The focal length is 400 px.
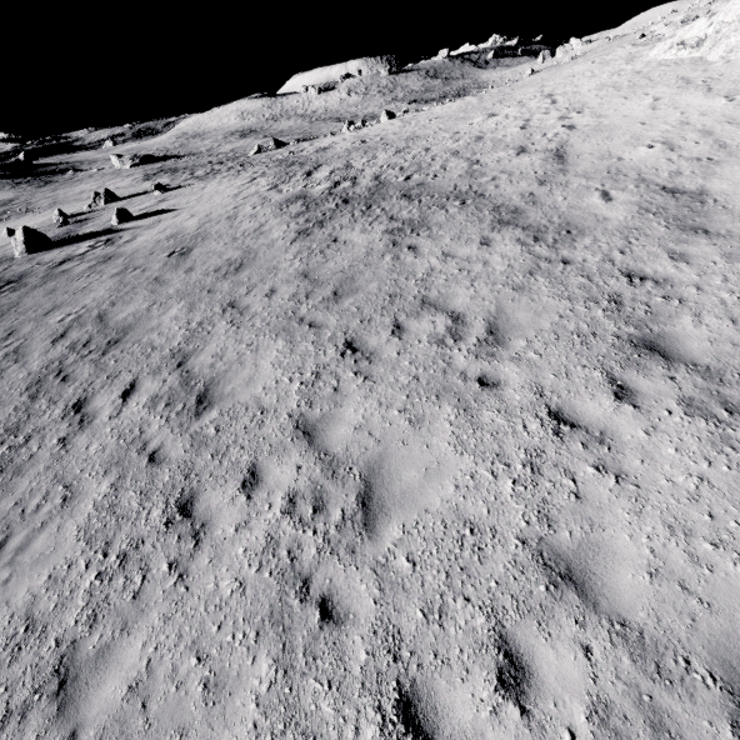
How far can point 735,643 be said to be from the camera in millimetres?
3836

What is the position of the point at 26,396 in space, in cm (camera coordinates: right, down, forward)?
(-763, 59, 875)

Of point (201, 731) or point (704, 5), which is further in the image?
point (704, 5)

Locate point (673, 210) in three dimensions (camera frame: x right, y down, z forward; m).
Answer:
(7.18, -3.79, 9.58)

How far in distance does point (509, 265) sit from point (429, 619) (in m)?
7.64

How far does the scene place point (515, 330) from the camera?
764 centimetres

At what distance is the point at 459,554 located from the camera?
4.88 m

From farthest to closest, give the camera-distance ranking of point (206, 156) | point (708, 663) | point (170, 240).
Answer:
point (206, 156), point (170, 240), point (708, 663)

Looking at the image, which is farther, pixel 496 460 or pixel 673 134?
pixel 673 134

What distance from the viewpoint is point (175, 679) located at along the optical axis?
14.6 feet

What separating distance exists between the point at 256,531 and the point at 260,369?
3528mm

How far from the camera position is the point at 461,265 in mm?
9901

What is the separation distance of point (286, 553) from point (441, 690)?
234cm

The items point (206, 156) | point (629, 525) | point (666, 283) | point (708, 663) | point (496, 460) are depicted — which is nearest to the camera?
point (708, 663)

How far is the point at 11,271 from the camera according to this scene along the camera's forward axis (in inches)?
623

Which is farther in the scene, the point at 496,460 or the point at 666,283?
the point at 666,283

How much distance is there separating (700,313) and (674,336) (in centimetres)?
80

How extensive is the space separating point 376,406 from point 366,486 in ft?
4.96

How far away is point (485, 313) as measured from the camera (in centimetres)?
825

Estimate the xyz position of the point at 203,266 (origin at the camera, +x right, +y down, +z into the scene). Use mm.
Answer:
(-5438, -3372, 12896)

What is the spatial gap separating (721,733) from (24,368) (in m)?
13.4

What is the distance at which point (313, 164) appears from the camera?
25.8m

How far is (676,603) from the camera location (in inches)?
163
